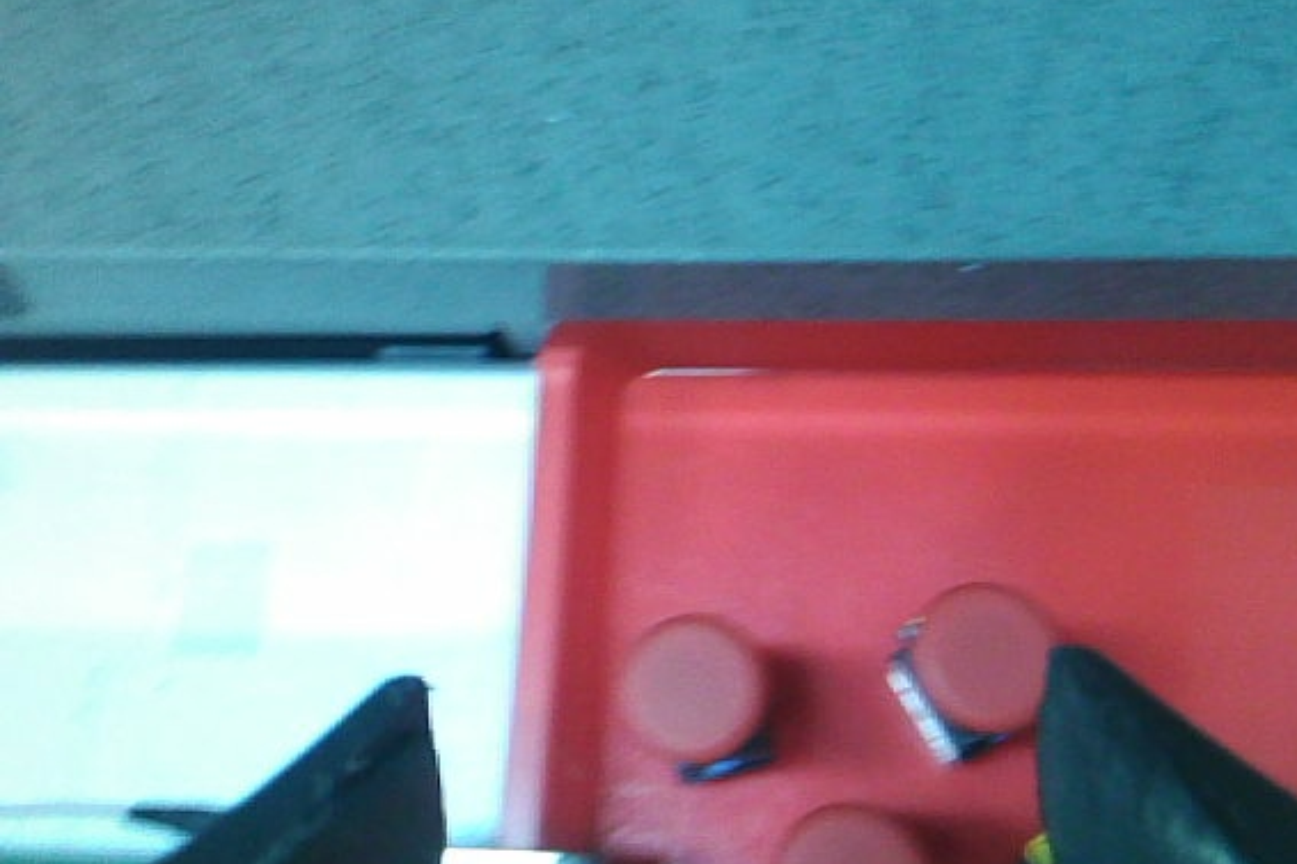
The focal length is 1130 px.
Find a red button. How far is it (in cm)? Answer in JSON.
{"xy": [695, 686], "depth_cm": 28.6}
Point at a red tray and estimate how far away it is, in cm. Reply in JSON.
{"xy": [1224, 500], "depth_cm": 36.8}
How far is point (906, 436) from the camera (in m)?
0.39
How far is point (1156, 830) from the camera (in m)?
0.09
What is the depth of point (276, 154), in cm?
33.3
